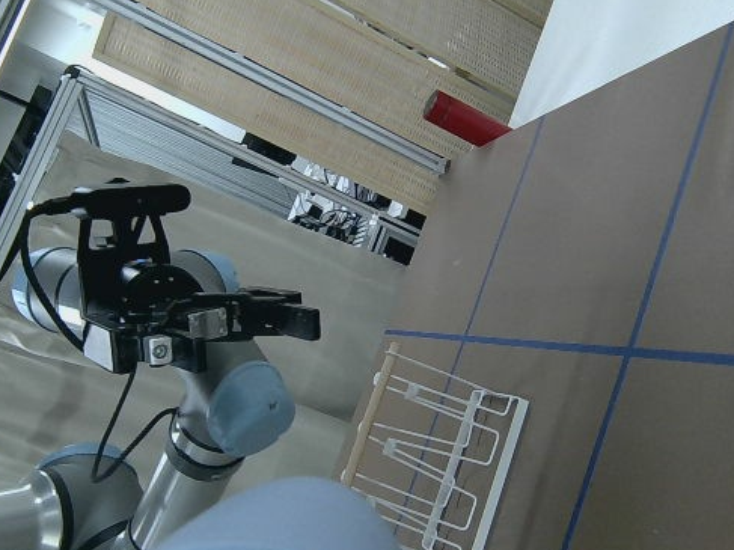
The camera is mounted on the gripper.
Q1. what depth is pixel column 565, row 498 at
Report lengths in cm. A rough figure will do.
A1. 75 centimetres

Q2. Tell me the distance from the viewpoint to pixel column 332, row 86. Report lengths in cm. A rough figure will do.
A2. 189 centimetres

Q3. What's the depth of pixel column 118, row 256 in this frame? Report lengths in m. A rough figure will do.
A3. 0.53 metres

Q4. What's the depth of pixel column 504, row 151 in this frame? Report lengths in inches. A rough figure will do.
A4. 53 inches

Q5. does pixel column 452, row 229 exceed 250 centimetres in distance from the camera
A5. no

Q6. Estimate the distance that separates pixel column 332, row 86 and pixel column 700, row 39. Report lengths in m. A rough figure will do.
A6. 1.17 metres

